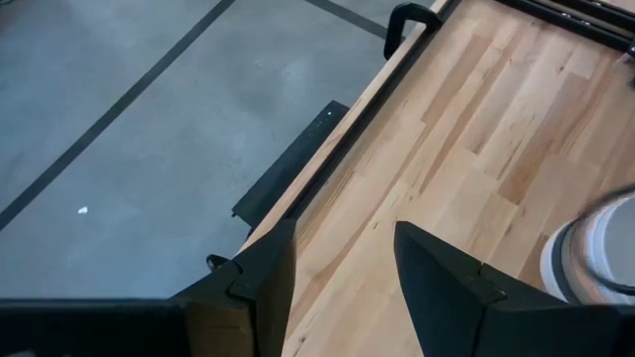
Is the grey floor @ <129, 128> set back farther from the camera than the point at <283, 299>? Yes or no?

Yes.

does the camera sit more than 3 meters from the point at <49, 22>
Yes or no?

No.

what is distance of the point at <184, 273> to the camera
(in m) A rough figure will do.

1.35 meters.

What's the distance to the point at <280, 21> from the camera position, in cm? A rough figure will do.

181 centimeters.

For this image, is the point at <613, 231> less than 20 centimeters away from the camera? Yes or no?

No.

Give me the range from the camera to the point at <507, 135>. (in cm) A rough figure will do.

56 centimeters.

